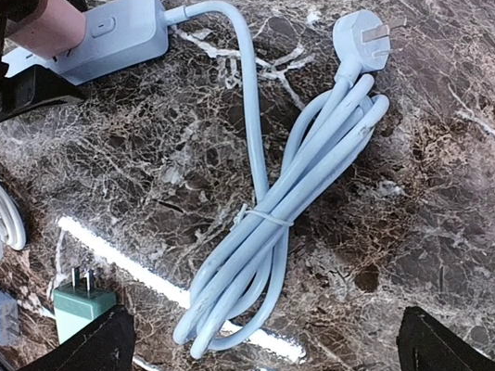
Operator: If the items were listed from top to bottom as they appear in the image, would the power strip seen at column 125, row 28 come after the plug seen at column 81, row 303?
Robot: No
Operator: Suppose the image is rotated 180 degrees. Which of the plug seen at column 81, row 303 or the power strip seen at column 125, row 28 would end up nearer the top edge?
Robot: The plug
